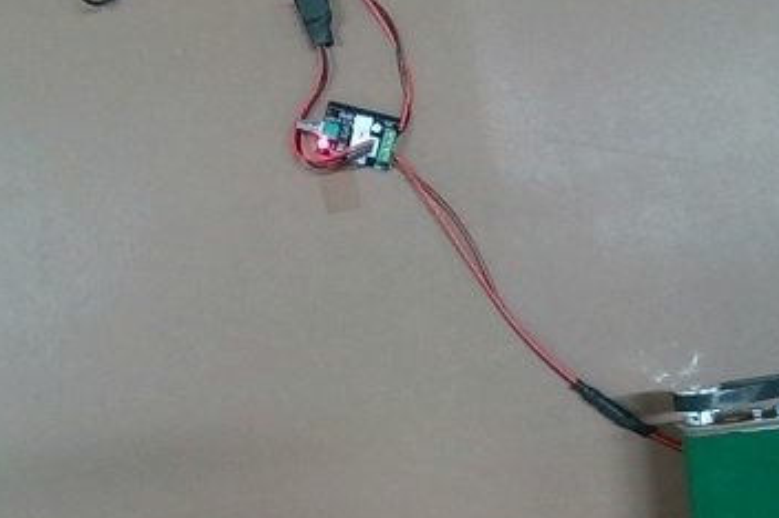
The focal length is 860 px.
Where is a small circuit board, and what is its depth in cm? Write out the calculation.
Pixel: (359, 131)
Edges: (319, 125), (395, 146)
Apparent span = sqrt((395 - 319)^2 + (146 - 125)^2) = 79 px
Actual span ≈ 5.2 cm
Distance = focal length * actual span / apparent span = 860 * 5.2 / 79 = 56.6 cm
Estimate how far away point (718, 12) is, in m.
0.55
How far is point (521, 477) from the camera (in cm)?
57.9
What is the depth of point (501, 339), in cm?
57.4
